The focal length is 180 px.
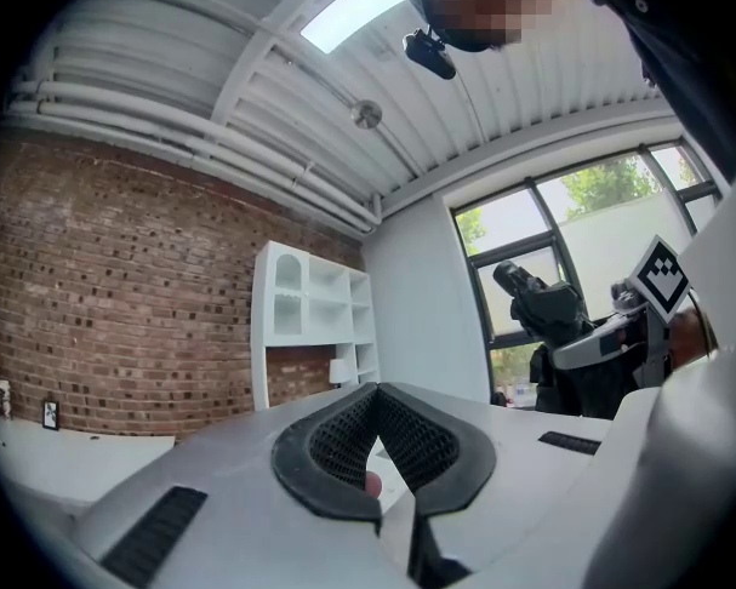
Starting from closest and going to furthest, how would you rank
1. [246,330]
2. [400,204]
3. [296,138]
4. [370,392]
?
[370,392] < [246,330] < [296,138] < [400,204]

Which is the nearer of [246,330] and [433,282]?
[246,330]

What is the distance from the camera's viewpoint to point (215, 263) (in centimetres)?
103.9

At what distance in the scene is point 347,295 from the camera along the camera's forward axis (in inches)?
60.83

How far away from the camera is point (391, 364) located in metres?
1.784

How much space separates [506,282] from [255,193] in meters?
1.863

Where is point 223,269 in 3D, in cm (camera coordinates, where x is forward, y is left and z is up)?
(107.8, 99.6, 17.0)

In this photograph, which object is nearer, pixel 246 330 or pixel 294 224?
pixel 246 330

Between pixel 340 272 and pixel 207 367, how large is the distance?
1232mm

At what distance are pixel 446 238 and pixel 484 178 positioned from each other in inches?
29.56

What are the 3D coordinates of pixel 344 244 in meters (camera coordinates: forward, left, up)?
(2.134, 0.276, 0.601)

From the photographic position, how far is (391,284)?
1.951 m

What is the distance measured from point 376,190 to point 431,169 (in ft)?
2.195

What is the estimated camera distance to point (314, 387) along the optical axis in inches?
55.00

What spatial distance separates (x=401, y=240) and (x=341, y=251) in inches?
27.32

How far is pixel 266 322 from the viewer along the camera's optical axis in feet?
3.126

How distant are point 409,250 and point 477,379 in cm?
139.1

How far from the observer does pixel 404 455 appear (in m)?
0.075

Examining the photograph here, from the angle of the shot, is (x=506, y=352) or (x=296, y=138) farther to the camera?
(x=506, y=352)

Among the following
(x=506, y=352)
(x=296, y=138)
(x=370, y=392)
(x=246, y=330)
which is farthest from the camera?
(x=506, y=352)

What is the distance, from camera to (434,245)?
1.705m

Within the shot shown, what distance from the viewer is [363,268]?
2.283 m

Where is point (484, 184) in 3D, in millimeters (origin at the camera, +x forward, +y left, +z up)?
(1524, -1192, 1134)
